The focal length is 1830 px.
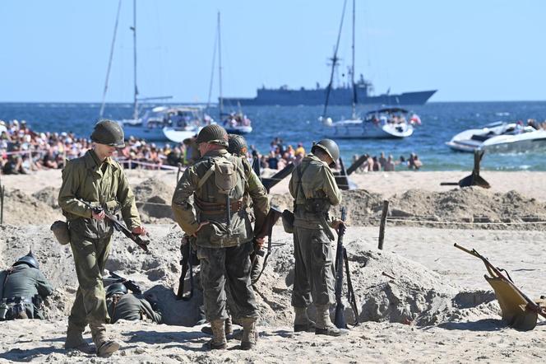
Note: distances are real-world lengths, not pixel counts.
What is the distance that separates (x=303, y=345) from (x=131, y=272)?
604cm

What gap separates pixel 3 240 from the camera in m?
21.9

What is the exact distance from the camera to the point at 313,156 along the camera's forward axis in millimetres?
15047

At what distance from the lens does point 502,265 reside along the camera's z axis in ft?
79.2

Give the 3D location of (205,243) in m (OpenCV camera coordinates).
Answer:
(-0.49, 0.45, 13.50)

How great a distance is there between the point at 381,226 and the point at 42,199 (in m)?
11.7

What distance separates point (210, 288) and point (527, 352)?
2628 mm

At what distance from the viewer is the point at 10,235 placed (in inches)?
867

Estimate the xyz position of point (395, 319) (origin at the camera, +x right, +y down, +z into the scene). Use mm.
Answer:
(1190, 1334, 17875)

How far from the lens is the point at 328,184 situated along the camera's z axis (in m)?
14.8

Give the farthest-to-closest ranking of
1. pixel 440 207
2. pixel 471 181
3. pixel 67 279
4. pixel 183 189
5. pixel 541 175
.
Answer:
pixel 541 175 > pixel 471 181 > pixel 440 207 > pixel 67 279 > pixel 183 189

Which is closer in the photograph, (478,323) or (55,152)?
(478,323)

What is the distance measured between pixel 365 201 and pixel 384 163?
81.0 feet

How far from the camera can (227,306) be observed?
51.2ft

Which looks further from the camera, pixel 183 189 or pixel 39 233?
pixel 39 233

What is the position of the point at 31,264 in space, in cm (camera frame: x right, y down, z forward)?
(-235, 80, 1784)

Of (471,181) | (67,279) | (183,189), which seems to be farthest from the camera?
(471,181)

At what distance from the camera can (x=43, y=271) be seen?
19.8m

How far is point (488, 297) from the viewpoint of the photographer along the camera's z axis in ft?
58.9

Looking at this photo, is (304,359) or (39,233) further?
(39,233)

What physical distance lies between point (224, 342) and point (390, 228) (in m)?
17.1

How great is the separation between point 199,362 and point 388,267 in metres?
6.22

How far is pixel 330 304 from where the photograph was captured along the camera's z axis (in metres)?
15.1
